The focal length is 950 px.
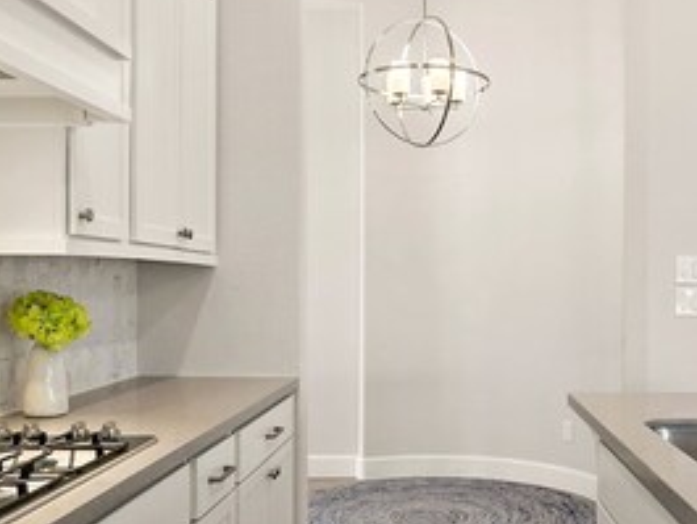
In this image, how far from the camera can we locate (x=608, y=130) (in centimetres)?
498

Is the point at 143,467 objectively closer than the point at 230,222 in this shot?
Yes

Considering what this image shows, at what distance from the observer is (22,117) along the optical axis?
2224mm

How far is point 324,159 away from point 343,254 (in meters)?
0.59

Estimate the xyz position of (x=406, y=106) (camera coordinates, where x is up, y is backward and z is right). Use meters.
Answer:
(0.80, -4.88, 0.30)

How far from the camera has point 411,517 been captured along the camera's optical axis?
4863mm

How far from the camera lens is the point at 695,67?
404 cm

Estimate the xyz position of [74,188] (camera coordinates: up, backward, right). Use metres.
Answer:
(0.17, -2.31, -0.65)

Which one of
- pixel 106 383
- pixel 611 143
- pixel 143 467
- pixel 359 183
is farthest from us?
pixel 359 183

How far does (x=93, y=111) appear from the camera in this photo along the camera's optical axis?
6.94 ft

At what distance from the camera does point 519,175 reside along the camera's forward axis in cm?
557

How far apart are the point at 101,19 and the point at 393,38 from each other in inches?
152

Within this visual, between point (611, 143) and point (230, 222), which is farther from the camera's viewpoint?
point (611, 143)

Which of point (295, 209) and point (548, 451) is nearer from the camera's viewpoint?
point (295, 209)

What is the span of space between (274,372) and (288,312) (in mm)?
228

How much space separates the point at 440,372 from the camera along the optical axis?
19.1 ft

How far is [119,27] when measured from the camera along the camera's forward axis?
255cm

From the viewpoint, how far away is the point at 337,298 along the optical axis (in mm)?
5893

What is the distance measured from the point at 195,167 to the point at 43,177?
3.48ft

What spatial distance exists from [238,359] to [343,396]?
7.87 ft

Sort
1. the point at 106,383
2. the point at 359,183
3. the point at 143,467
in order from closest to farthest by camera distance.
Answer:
the point at 143,467, the point at 106,383, the point at 359,183

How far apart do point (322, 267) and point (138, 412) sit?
11.0 feet

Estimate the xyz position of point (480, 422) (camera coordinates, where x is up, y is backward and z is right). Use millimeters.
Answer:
(-972, -5727, 803)
